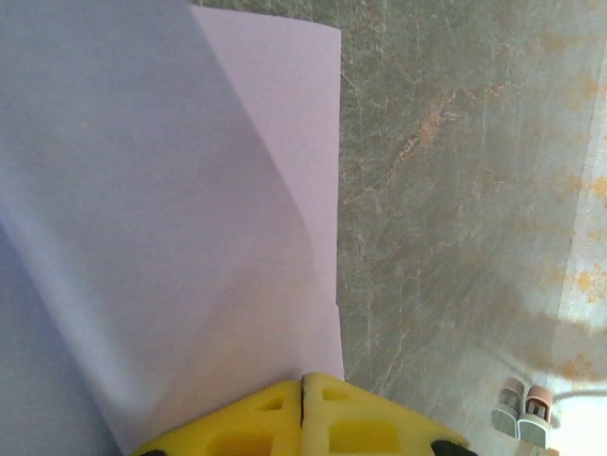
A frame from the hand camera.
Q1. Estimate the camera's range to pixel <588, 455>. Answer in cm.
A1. 62.2 centimetres.

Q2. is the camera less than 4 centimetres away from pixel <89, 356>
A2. No.

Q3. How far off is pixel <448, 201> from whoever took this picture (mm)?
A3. 163 millimetres.

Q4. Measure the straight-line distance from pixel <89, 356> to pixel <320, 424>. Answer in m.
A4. 0.037 metres.

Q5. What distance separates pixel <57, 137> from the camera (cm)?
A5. 5.1 centimetres.

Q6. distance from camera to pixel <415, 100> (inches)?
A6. 5.0 inches.

